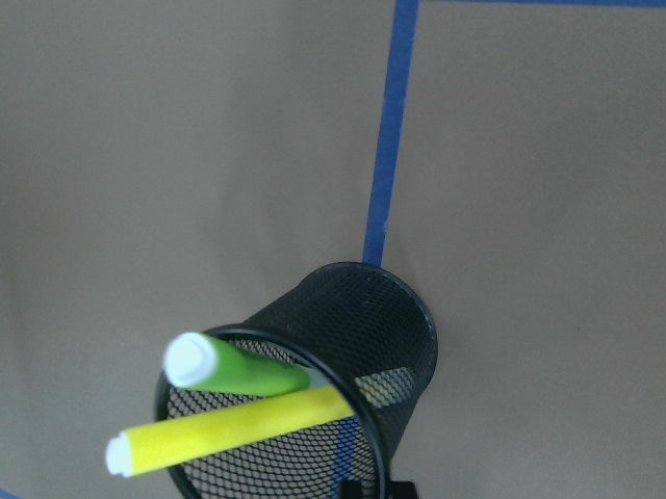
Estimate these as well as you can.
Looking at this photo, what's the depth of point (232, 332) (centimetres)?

About 16.5 cm from the camera.

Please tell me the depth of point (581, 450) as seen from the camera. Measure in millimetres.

Somewhere near 219 mm.

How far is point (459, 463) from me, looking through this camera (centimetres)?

24.4 cm, roughly.

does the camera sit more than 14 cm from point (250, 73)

yes

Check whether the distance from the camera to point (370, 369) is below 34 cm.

yes

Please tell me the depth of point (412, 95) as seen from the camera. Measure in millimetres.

That's 210 mm.

